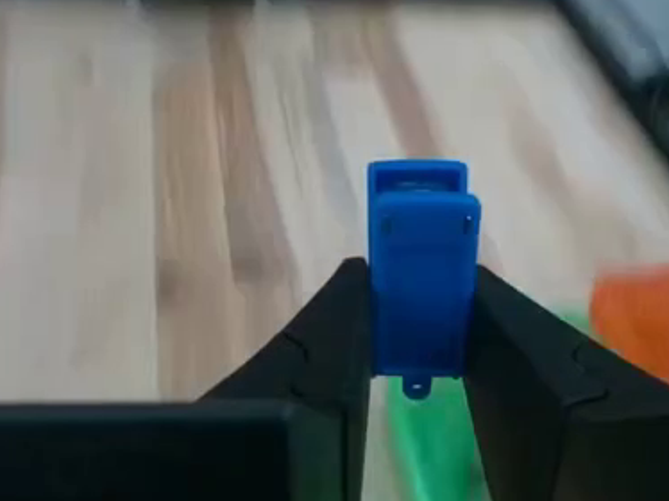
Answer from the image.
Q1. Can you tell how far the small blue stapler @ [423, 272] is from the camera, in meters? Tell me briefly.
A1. The small blue stapler @ [423, 272] sits 0.092 meters from the camera.

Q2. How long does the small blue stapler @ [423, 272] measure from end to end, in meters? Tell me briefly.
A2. At its longest, the small blue stapler @ [423, 272] measures roughly 0.041 meters.

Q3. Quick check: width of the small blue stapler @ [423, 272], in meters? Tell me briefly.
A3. From the image, the width of the small blue stapler @ [423, 272] is estimated at 0.017 meters.

